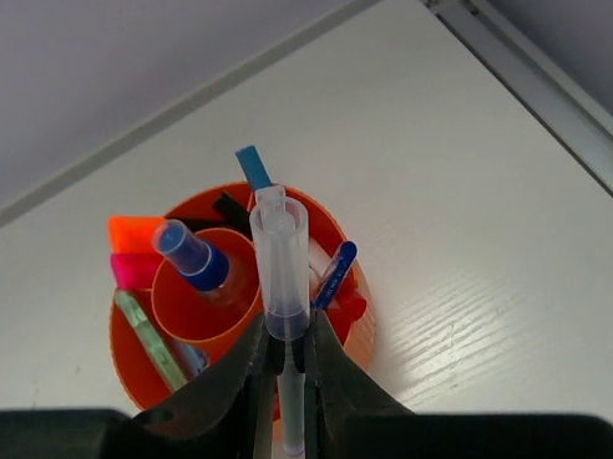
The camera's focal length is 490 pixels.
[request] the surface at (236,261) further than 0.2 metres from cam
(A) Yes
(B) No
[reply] (A) Yes
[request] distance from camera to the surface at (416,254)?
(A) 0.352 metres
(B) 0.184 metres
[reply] (A) 0.352 metres
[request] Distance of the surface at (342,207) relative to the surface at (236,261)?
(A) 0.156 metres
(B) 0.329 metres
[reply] (A) 0.156 metres
